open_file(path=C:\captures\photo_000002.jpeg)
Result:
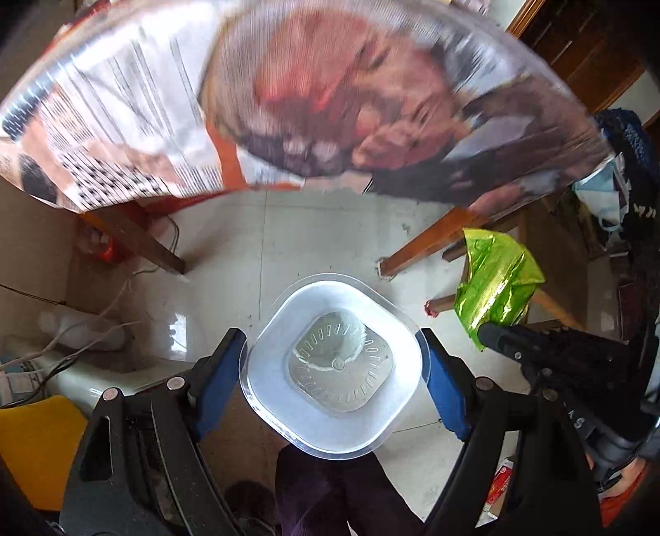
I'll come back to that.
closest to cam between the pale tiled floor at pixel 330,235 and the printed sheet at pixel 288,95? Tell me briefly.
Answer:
The printed sheet, I think.
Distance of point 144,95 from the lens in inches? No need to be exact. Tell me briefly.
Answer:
Roughly 4 in from the viewpoint.
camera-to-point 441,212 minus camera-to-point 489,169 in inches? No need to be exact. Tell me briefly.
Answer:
About 28 in further away.
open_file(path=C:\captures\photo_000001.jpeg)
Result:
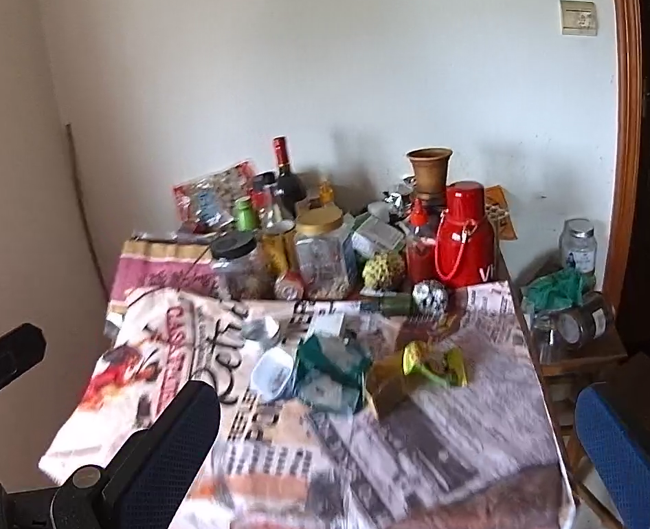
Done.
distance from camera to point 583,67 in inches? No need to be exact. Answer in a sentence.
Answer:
The depth is 29 in.
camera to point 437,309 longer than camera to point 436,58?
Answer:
Nope
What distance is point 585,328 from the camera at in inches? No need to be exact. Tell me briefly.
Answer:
32 in, roughly.
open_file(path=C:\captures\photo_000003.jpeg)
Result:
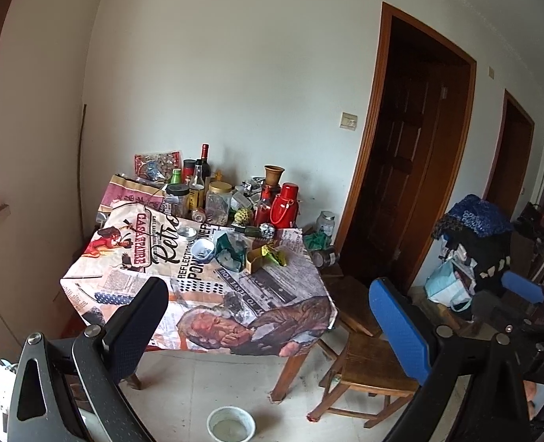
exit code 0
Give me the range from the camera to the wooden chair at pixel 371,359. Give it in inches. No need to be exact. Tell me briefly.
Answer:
Maybe 29 in.
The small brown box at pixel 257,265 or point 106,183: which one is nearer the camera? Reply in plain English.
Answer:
The small brown box at pixel 257,265, by the look of it.
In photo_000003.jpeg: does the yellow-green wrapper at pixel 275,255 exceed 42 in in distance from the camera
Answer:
Nope
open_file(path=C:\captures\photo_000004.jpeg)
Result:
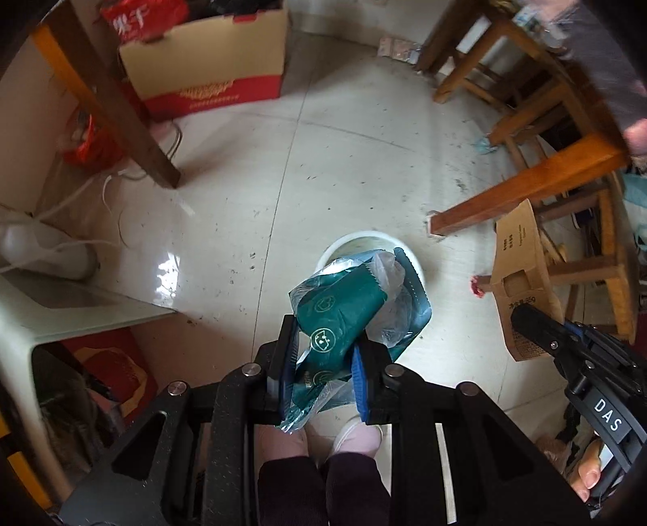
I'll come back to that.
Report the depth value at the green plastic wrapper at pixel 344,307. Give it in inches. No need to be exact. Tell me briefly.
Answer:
Maybe 4 in.
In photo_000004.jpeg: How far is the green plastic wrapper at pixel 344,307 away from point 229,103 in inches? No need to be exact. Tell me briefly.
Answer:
About 26 in.
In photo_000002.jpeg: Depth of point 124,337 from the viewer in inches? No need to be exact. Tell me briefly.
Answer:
Somewhere near 22 in.
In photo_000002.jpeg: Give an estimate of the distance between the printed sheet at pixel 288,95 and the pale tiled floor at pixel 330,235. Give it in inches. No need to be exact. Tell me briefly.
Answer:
Around 26 in, point to point.
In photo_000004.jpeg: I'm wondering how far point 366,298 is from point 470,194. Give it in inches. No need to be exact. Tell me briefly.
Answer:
Estimated: 27 in.
